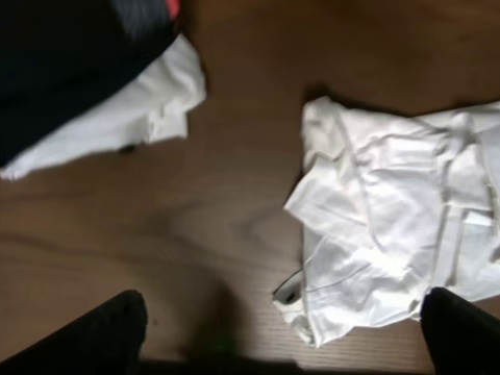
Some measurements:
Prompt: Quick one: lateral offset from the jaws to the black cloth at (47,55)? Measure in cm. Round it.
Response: About 16 cm left.

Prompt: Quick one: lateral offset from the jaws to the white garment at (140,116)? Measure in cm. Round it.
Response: About 13 cm left.

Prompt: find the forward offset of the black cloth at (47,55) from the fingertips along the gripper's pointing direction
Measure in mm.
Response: Roughly 179 mm ahead of the tips.

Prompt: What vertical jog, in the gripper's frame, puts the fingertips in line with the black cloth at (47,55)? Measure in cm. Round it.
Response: Move 5 cm up.

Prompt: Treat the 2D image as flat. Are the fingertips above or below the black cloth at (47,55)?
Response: The fingertips appear below the black cloth at (47,55) in the 2D image.

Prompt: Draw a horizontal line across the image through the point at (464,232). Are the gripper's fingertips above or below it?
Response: The gripper's fingertips appear below the point at (464,232) in the image.

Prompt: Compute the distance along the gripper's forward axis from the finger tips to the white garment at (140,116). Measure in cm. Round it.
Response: 22 cm or so.

